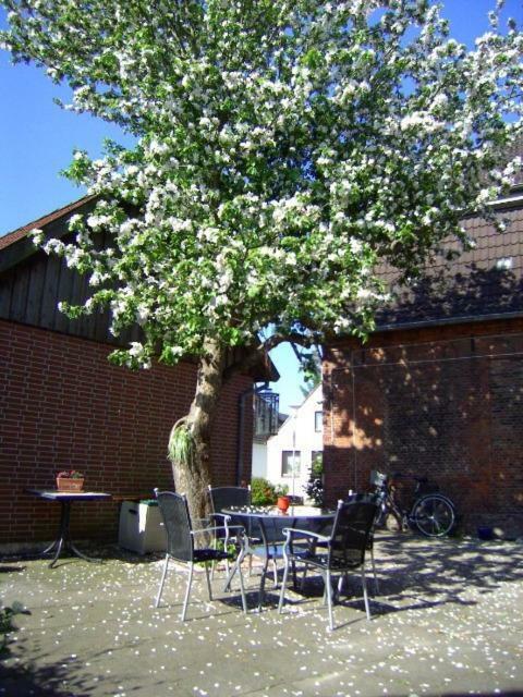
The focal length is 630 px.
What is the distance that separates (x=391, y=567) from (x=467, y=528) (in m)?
4.82

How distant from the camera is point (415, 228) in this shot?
8.02m

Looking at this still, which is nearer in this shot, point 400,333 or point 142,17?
point 142,17

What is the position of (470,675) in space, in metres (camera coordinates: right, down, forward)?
(1.39, 2.18, 4.20)

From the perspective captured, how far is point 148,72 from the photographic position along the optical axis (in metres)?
7.99

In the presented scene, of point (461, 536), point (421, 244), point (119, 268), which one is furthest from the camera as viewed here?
point (461, 536)

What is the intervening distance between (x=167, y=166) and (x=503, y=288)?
8127mm

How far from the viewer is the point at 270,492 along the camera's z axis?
23938 millimetres

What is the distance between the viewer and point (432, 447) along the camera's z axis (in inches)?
526

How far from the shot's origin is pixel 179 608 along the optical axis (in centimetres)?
578

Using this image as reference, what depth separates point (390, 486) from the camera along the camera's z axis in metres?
13.6

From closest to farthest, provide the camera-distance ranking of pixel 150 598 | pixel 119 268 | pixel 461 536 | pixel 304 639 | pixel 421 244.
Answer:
pixel 304 639, pixel 150 598, pixel 119 268, pixel 421 244, pixel 461 536

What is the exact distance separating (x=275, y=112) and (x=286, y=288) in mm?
2393

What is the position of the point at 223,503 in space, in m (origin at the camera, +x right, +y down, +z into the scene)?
(-0.48, 1.97, 7.99)

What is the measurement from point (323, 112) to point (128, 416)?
5.40 metres

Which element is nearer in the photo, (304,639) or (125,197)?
(304,639)

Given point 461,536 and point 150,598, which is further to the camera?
point 461,536

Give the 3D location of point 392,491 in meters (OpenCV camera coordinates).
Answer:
(2.83, 3.09, 13.56)

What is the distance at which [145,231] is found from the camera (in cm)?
724

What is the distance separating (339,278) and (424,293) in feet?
24.9

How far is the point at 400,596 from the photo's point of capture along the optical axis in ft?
21.7

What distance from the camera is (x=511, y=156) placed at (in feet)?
45.4

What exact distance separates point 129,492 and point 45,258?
3.82 metres
